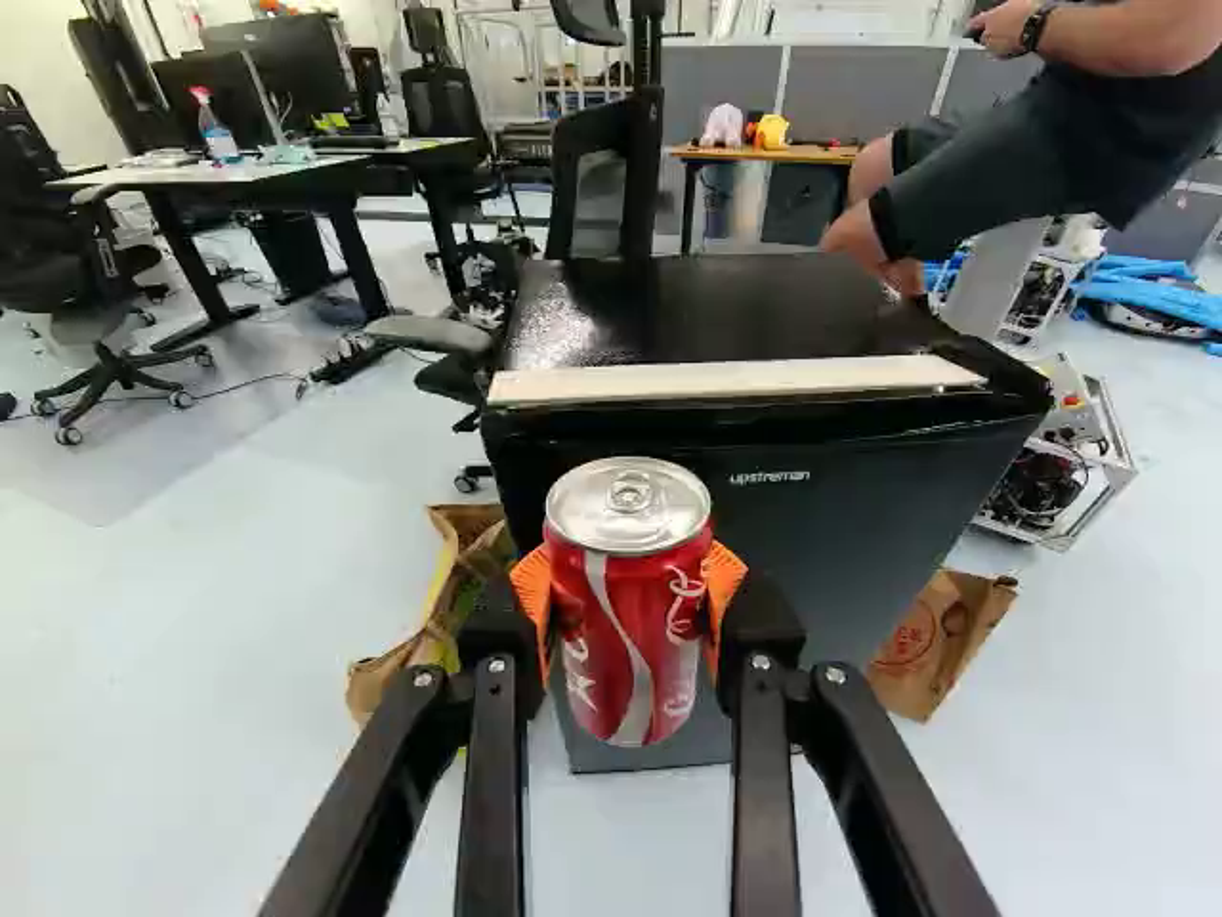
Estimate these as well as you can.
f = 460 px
approx. length of the red can: 0.11 metres
the red can width across: 0.05 metres
